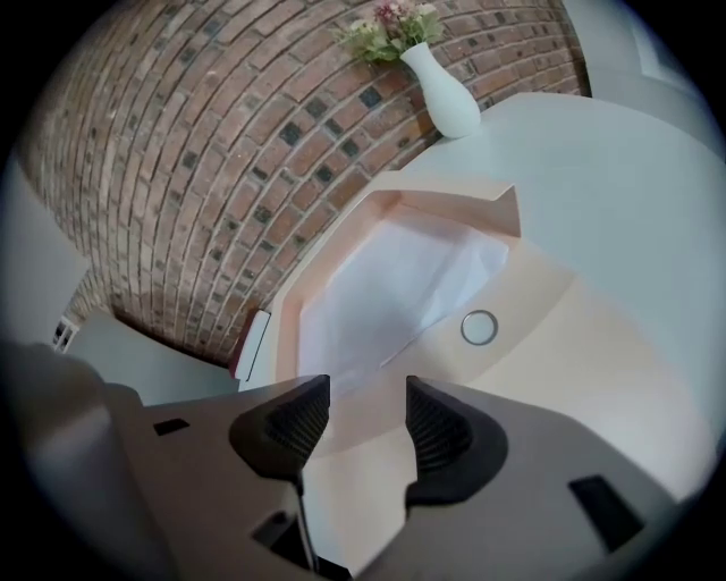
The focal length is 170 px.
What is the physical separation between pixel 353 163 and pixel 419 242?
0.324 metres

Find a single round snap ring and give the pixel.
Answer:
(479, 328)

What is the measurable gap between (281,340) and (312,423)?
0.201 metres

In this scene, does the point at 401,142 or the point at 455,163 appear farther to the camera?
the point at 401,142

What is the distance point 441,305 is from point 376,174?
419 millimetres

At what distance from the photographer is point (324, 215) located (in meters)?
0.461

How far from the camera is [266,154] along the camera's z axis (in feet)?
1.027

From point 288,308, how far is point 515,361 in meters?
0.328

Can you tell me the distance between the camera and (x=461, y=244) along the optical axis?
180 mm

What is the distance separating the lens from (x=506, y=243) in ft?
0.466

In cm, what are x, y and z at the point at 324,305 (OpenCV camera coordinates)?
(-7.1, 2.3, 29.2)

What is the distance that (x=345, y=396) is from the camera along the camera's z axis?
7.28 inches

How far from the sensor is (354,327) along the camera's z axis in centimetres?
22.9

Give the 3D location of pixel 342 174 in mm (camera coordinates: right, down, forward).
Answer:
(-63, -311, 395)

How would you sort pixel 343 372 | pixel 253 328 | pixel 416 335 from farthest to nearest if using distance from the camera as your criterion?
pixel 253 328
pixel 343 372
pixel 416 335

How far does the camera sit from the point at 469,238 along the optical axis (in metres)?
0.176

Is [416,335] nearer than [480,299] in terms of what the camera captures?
No

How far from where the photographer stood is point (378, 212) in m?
0.293
